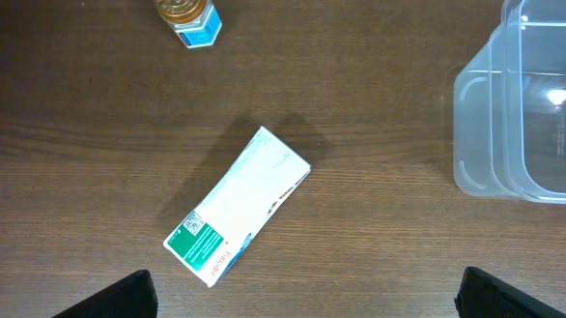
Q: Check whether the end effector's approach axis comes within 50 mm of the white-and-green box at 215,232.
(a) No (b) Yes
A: a
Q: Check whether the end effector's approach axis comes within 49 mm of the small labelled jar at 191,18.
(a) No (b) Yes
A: a
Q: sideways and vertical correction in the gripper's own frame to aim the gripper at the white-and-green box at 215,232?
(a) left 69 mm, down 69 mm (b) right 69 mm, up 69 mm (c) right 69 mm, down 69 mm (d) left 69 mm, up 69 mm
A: a
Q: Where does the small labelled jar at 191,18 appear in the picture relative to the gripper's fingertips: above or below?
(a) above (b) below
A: a
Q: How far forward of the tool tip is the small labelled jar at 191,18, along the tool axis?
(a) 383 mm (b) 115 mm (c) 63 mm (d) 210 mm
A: d
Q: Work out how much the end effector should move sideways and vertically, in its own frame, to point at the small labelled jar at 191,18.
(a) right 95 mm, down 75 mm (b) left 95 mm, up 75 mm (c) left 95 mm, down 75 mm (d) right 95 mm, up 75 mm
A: b
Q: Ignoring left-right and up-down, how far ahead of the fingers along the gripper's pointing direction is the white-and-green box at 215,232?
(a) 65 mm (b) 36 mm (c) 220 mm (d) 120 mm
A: d
